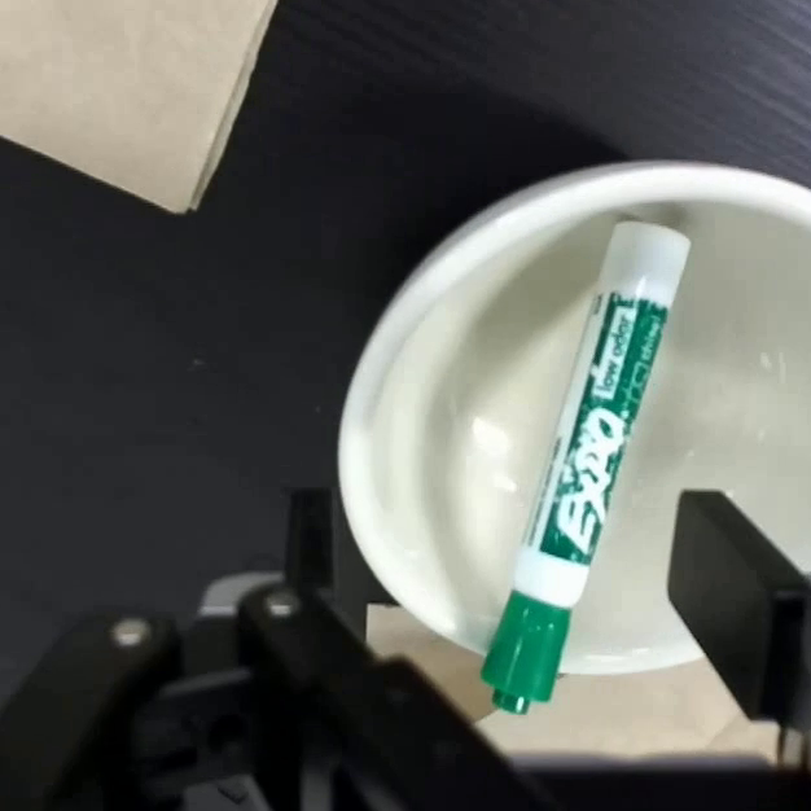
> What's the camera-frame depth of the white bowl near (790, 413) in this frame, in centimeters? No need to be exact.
Close to 24 centimeters.
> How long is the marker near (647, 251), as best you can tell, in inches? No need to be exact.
Around 4 inches, longest side.
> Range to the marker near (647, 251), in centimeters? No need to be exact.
The camera is 21 centimeters from the marker near (647, 251).
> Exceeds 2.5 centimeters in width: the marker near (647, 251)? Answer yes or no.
No
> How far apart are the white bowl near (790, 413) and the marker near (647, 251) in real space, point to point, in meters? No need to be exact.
It's about 0.07 meters.
